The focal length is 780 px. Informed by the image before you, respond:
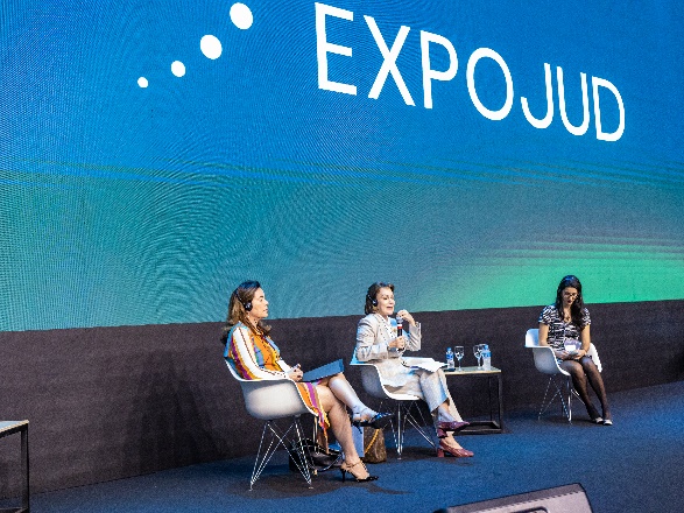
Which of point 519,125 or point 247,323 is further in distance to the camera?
point 519,125

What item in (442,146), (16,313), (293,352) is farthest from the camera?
(442,146)

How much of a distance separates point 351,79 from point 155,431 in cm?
305

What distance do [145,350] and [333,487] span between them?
1484mm

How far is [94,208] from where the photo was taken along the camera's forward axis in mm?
4784

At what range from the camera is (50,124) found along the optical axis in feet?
15.2

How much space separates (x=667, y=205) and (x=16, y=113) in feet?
23.0

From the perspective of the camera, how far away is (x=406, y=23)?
6612 millimetres

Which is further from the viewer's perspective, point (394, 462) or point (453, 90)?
point (453, 90)

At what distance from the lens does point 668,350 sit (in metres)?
8.77

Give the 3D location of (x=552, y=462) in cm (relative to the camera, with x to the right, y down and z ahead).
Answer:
(129, 126, 477)

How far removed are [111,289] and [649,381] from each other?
6152 mm

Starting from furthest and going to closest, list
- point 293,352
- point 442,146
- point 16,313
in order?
1. point 442,146
2. point 293,352
3. point 16,313

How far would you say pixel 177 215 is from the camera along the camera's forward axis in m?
5.13

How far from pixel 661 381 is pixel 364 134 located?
4798 mm

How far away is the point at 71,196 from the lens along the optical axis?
4.70 meters

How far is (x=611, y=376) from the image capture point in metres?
8.08

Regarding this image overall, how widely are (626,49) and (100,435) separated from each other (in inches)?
273

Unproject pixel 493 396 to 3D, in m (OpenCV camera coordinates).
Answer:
(1.35, 1.25, 6.94)

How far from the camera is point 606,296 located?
8.09 meters

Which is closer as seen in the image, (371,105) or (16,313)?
(16,313)

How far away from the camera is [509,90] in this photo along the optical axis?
24.2 ft

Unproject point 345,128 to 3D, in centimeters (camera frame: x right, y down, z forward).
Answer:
(3, -99, 609)
